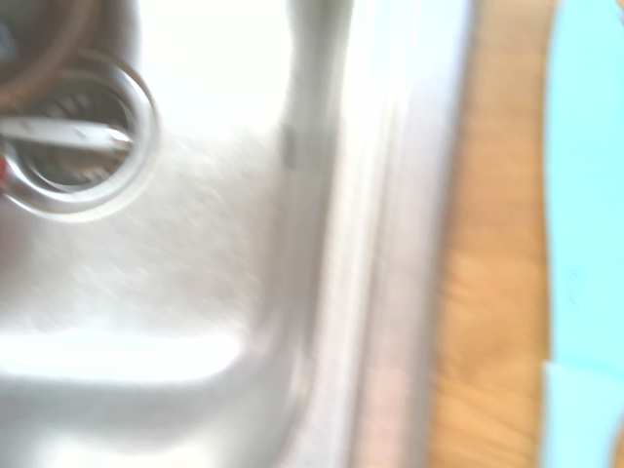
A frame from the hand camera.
If I'm looking through this camera, how far away is the blurry turquoise strip near column 584, row 234?
(A) 11.2 cm
(B) 21.1 cm
B
In this picture, how far from the camera is the spot at column 370, row 181?
(A) 20.5 cm
(B) 14.1 cm
(C) 9.7 cm
A
What's the depth to the spot at column 396, row 335?
(A) 35.9 cm
(B) 11.6 cm
(C) 20.4 cm
C
Not the pixel distance, the real one: how far is the spot at column 388, row 81 from the blurry turquoise strip near column 584, row 234?
(A) 17.8 cm
(B) 8.8 cm
B
Give an estimate of the distance between the spot at column 546, row 262 and the spot at column 370, row 181.
(A) 6.9 cm
(B) 14.2 cm
A
Depth reading at the spot at column 516, row 293?
(A) 49.3 cm
(B) 13.9 cm
(C) 21.2 cm
(D) 32.4 cm
C
What's the distance to the spot at column 561, row 117 from the camera position?
(A) 21.1 cm
(B) 41.4 cm
A
Say the depth of the spot at column 388, row 81.
(A) 20.7 cm
(B) 33.2 cm
A
